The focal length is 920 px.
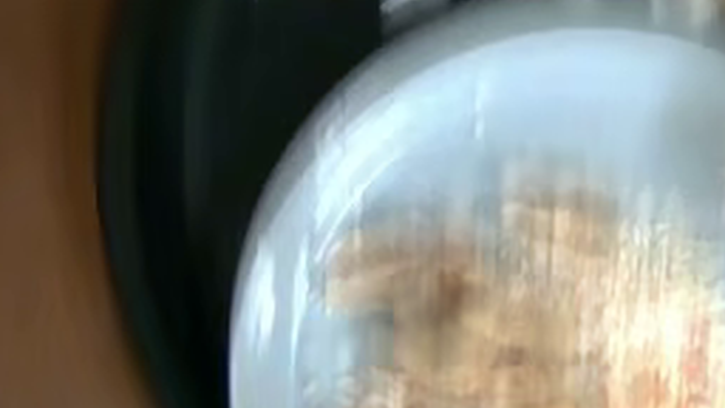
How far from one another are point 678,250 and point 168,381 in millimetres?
141

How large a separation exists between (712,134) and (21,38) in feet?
0.632

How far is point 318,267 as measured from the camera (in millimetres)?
257

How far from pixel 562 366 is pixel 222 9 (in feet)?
0.442

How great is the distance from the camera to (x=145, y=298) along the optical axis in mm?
263

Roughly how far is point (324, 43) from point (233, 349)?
87 millimetres

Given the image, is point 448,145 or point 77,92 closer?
point 448,145

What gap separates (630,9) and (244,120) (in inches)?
4.32

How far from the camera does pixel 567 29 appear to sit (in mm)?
240

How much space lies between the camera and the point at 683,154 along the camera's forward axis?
0.246 m

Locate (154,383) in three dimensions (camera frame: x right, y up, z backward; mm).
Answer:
(-53, -48, -261)

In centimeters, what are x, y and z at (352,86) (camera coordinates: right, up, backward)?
(-0.1, 3.2, -26.4)

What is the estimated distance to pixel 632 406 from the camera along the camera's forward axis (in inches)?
9.38

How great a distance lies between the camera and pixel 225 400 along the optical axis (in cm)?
25.8

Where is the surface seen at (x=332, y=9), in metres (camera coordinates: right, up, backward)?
(-0.007, 0.054, -0.267)

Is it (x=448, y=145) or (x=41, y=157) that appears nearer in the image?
(x=448, y=145)

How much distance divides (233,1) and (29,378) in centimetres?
11.7

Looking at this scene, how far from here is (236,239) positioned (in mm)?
267

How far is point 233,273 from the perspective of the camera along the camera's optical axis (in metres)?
0.266

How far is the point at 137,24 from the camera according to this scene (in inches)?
10.77
